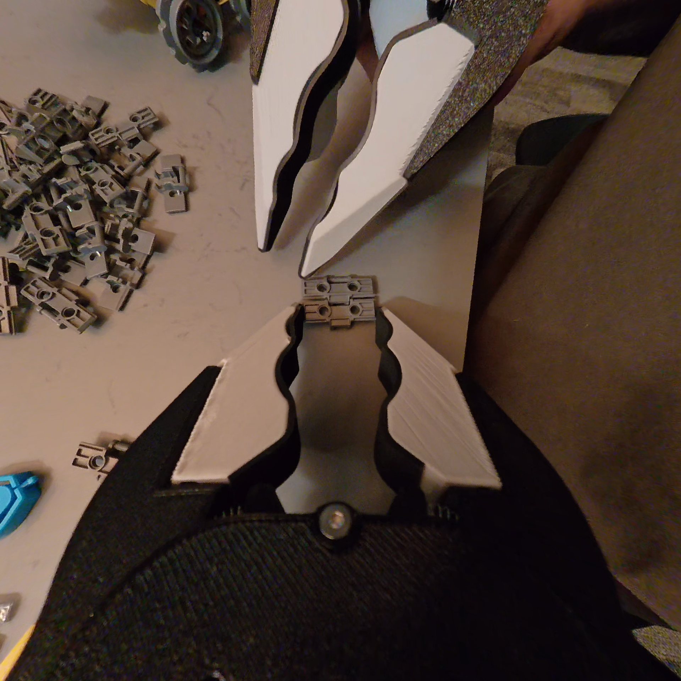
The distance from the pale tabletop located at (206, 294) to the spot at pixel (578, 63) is 77.0 in.
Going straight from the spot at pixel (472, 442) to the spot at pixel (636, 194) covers 5.5 in.
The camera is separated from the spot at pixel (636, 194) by 4.9 in.
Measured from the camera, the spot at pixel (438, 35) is 3.6 in away.
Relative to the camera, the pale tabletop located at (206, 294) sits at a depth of 6.1 in.
